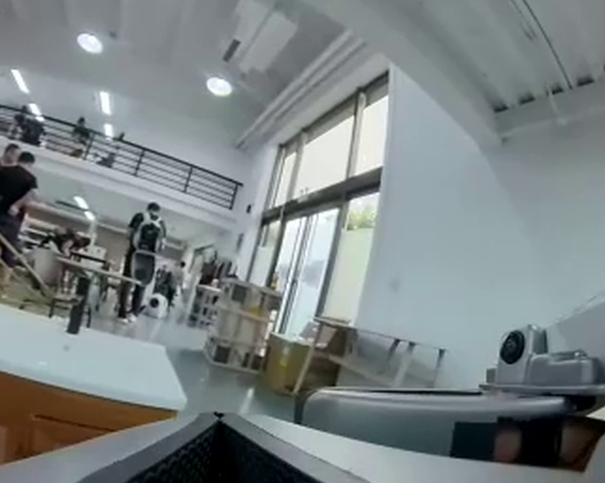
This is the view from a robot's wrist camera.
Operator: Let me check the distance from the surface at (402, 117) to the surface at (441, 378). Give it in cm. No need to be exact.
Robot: It comes to 259 cm.
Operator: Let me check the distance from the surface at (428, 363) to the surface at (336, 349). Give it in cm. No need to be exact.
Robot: It comes to 88 cm.
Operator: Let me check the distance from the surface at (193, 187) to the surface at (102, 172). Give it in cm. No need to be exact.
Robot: It comes to 193 cm.
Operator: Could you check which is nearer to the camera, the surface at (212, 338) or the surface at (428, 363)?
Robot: I'd say the surface at (428, 363).
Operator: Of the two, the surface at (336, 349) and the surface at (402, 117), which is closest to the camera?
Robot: The surface at (336, 349), it seems.
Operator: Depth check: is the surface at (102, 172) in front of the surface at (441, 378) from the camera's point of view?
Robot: No
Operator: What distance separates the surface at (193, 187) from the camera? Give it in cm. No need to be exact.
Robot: 578 cm, roughly.
